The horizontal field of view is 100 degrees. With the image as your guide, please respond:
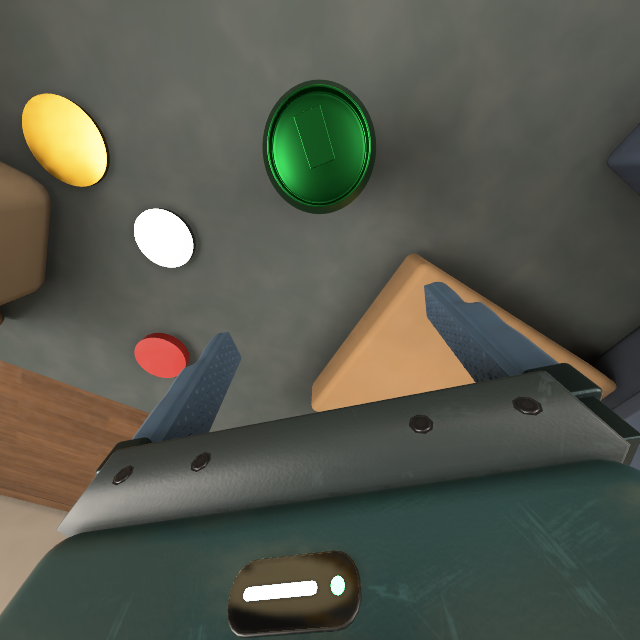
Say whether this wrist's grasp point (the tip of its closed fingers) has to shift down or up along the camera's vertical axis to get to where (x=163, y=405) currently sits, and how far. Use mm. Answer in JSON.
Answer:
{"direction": "down", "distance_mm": 32}

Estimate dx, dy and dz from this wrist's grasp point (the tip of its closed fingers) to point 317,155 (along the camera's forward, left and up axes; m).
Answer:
(-0.015, 0.005, 0.087)

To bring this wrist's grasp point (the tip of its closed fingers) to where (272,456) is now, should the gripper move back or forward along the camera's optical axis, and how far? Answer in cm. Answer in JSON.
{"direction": "back", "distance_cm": 9.4}

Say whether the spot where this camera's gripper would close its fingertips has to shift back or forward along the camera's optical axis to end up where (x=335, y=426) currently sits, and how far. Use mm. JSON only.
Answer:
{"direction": "back", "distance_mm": 92}

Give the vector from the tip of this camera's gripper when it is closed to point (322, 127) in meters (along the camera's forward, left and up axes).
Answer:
(-0.020, 0.002, 0.098)

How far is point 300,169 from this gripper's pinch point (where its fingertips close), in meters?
0.084

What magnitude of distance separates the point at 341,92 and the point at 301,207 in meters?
0.056

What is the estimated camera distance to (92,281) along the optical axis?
1.012 ft

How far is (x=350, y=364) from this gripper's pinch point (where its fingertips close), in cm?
15.8

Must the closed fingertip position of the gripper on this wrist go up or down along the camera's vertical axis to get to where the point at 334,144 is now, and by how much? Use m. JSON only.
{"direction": "up", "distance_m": 0.092}

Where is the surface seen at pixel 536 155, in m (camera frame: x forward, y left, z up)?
(0.246, -0.199, 0.151)

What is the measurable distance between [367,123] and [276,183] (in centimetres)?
5.5

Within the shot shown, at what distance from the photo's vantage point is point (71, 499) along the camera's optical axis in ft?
6.184

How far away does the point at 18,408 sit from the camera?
146.0cm

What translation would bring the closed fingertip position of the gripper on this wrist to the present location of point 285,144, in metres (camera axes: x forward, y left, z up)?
(-0.016, 0.021, 0.092)

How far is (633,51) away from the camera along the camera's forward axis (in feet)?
0.696

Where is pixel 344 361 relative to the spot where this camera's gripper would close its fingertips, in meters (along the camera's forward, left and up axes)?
(0.154, -0.025, -0.045)

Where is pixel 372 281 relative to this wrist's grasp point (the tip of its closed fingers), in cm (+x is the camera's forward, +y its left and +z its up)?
(15.3, -5.7, 4.6)

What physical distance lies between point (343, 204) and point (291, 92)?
0.191 ft

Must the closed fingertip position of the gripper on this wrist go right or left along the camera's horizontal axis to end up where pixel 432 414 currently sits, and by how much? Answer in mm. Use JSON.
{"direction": "right", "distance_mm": 21}
